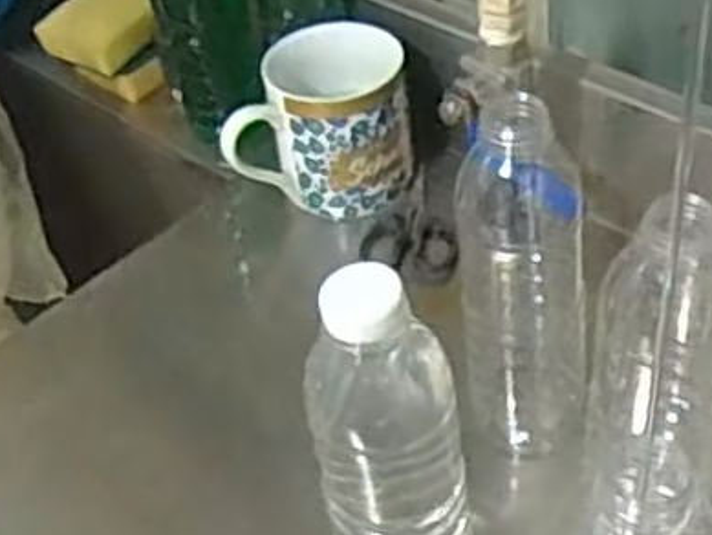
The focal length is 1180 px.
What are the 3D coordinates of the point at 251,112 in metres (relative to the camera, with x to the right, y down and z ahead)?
(-0.064, -0.095, 0.731)

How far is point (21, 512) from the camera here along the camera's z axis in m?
0.675

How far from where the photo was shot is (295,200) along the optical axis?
30.39 inches

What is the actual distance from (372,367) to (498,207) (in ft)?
0.379

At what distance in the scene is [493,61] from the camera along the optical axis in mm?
621

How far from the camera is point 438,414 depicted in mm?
471

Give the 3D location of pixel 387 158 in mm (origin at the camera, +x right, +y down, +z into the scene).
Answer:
(21, -70, 761)

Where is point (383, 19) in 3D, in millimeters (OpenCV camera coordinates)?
(18, -162, 768)

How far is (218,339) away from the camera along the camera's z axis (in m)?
0.709

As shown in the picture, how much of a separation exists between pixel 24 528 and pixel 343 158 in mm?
289

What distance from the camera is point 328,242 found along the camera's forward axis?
770mm

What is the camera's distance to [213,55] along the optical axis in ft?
2.671

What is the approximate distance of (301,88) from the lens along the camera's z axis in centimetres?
77.0

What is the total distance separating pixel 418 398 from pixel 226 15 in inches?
16.30

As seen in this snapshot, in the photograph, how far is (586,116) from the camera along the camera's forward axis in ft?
2.351
